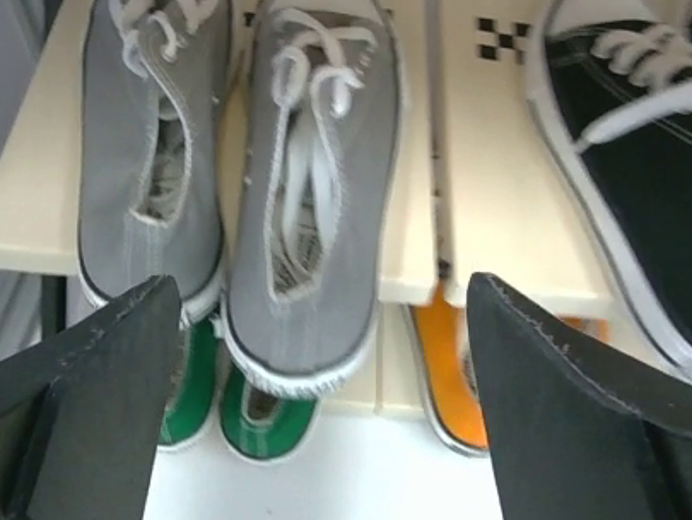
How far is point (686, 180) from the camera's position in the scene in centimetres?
30.0

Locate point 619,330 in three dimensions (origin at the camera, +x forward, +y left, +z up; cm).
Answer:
(33.6, -13.4, -3.4)

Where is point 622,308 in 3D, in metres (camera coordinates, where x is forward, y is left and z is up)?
(0.323, -0.130, -0.022)

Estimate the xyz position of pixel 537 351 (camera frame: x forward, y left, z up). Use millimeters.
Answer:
(103, -29, -14)

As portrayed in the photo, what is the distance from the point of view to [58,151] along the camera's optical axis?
34.1 cm

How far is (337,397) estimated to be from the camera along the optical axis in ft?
1.663

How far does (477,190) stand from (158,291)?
0.251m

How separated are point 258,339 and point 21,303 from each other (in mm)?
358

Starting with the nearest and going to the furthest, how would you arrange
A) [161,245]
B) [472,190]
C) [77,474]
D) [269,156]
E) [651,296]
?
[77,474] → [161,245] → [269,156] → [651,296] → [472,190]

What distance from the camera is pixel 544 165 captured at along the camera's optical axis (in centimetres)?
37.0

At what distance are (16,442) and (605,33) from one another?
1.200ft

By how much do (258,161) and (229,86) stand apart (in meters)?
0.095

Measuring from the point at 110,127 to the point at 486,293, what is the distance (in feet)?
0.754

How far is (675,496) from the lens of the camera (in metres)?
0.065

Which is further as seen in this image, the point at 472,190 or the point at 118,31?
the point at 472,190

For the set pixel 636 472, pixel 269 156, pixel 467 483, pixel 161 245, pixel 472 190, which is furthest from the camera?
pixel 467 483

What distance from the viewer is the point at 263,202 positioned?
268 mm

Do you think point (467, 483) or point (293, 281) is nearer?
point (293, 281)

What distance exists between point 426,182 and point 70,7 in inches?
9.54

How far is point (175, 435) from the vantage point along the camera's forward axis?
445mm

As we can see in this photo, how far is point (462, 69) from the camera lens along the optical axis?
40.0cm

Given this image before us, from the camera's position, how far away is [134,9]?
1.067 feet

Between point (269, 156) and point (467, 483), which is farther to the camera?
point (467, 483)
